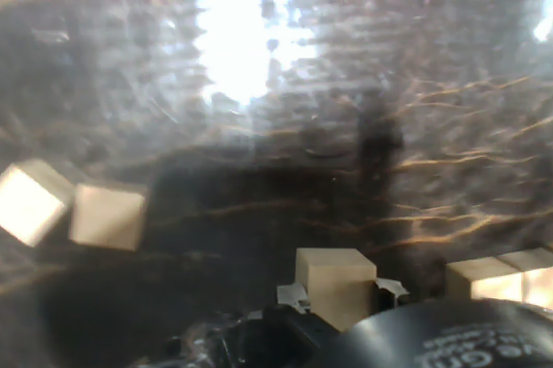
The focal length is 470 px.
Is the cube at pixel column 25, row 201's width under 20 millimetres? Nope
